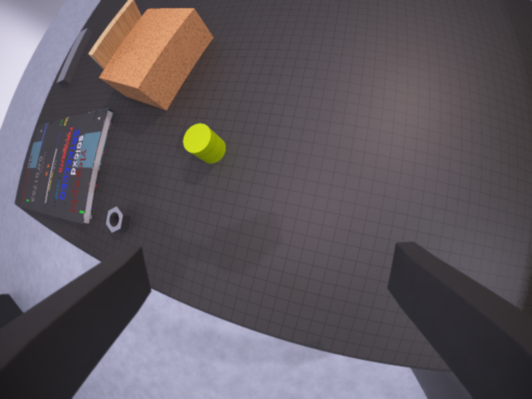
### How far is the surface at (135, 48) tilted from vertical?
90 deg

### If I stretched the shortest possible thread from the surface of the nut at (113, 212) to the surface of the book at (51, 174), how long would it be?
1.9 inches

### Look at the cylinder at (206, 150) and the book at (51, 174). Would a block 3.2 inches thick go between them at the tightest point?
yes

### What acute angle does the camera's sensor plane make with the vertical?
72 deg

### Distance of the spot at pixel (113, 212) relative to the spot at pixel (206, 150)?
5.4 inches

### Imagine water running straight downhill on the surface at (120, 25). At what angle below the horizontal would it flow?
64 deg

